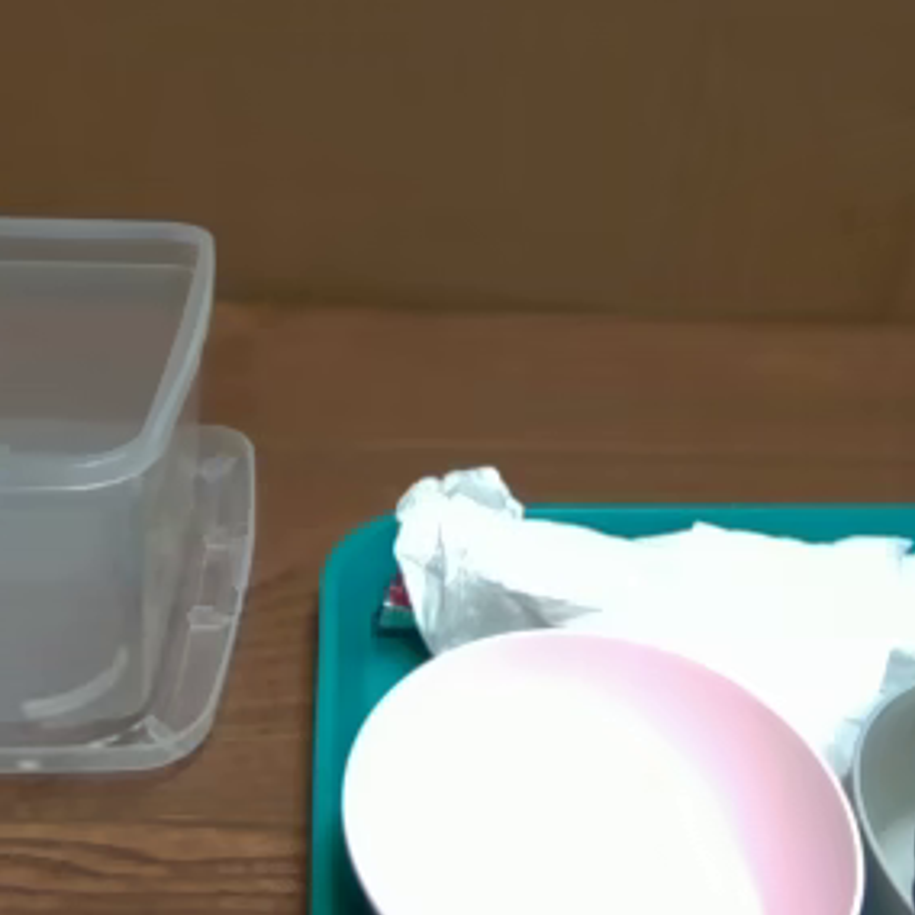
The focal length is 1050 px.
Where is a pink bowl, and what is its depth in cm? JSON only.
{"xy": [604, 832], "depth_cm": 28.5}
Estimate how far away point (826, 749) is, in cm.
29.5
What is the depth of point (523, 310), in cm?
61.8
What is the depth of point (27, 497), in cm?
26.0
